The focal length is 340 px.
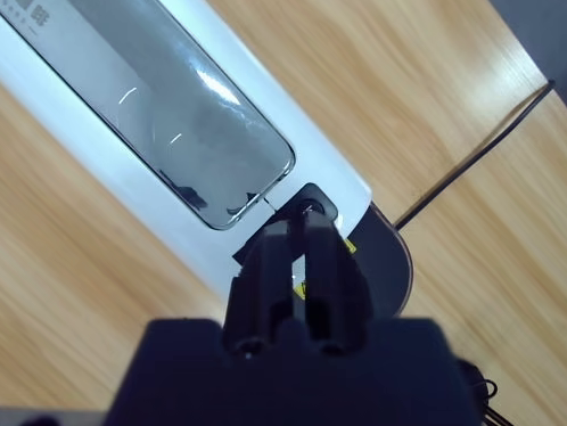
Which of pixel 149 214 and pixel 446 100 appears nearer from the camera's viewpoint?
pixel 149 214

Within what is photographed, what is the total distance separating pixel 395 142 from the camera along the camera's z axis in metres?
0.383

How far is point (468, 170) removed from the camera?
391 mm

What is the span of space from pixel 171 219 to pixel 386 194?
0.285m

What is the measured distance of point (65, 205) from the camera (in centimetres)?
34.2

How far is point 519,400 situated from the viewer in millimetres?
396

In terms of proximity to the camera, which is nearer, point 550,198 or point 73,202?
point 73,202

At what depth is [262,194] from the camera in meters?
0.144

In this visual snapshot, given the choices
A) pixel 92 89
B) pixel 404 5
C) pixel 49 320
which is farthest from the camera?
pixel 404 5

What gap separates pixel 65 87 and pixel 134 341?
284 mm

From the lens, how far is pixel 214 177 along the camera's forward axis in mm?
143

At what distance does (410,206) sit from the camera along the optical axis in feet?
1.256

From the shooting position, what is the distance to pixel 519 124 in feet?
1.307

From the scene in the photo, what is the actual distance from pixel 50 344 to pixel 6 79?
0.950 feet

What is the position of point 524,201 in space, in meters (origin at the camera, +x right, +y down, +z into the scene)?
(0.288, -0.014, 0.398)

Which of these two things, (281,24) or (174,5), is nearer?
(174,5)

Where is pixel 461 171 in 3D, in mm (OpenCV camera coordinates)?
(204, -47, 387)

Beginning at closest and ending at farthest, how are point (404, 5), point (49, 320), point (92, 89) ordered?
point (92, 89)
point (49, 320)
point (404, 5)

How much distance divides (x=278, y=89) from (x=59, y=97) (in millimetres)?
92

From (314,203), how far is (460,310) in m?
0.333

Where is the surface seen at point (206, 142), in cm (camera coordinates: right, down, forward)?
(-3.1, -2.9, 14.2)

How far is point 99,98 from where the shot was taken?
140mm

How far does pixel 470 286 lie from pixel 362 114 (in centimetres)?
23.7
